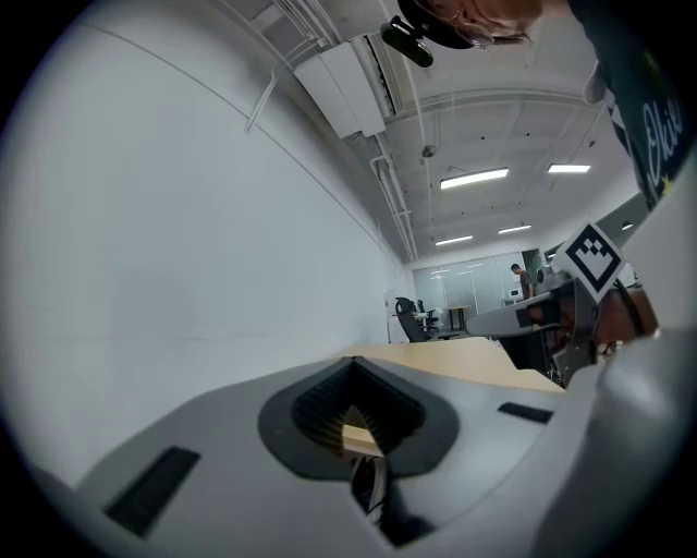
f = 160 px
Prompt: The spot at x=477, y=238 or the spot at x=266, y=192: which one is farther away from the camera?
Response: spot at x=477, y=238

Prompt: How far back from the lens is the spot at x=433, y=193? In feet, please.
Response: 11.1

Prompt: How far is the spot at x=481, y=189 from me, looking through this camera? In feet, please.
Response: 10.0

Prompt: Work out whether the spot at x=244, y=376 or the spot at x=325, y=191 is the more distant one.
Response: spot at x=325, y=191

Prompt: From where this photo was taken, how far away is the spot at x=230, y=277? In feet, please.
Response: 1.8

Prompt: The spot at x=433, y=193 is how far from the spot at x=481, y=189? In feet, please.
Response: 4.2

